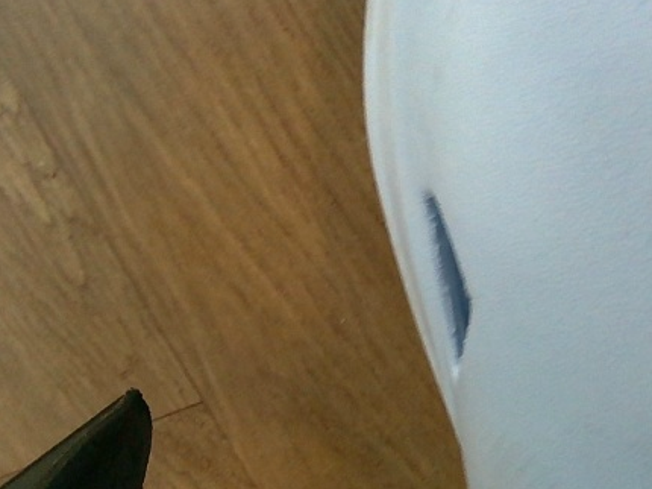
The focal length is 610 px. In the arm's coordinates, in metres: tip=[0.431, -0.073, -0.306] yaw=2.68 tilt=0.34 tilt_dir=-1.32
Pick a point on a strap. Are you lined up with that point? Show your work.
Strap: at (610, 261)
Spot straight below the gripper: (410, 336)
Gap right in the picture ≈ 0.026 m
Gap up in the picture ≈ 0.032 m
Picture right, in the arm's axes = (cos(yaw), sin(yaw)) = (cos(2.68), sin(2.68)) = (-0.895, 0.445)
Picture up, in the arm's axes = (-sin(yaw), cos(yaw)) = (-0.445, -0.895)
Move = gap right × picture right + gap up × picture up = 0.026 × (-0.895, 0.445) + 0.032 × (-0.445, -0.895) = (-0.038, -0.017) m
Target = tip + move = (0.431, -0.073) + (-0.038, -0.017) = (0.393, -0.090) m
Distance to move = √((-0.038)² + (-0.017)²) = 0.042 m
Lined up (within 0.02 m)? 0.042 ≥ 0.02, so no
